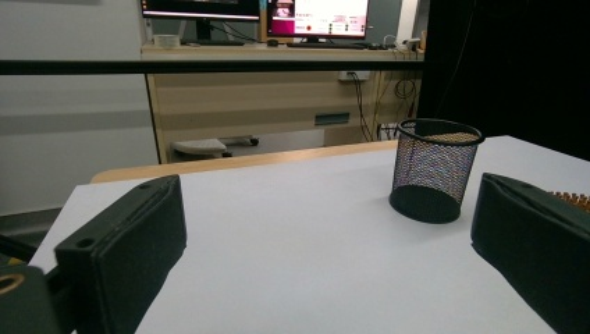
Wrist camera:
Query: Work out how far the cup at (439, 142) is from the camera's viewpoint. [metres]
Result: Estimated at 0.300 m.
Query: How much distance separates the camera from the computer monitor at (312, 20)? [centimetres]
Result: 172.9 cm.
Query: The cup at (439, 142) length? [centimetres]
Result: Best guess, 12.5 cm.
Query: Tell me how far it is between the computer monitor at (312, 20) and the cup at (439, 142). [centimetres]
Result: Estimated: 164.8 cm.
